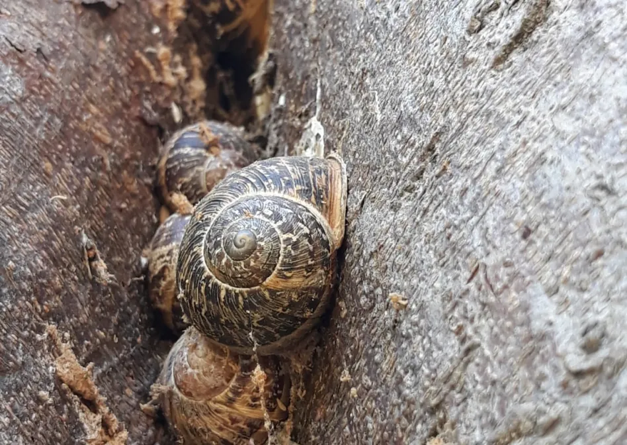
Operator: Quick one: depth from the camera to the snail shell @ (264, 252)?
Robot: 12.7cm.
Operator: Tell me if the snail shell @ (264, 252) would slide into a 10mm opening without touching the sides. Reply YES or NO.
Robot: NO.
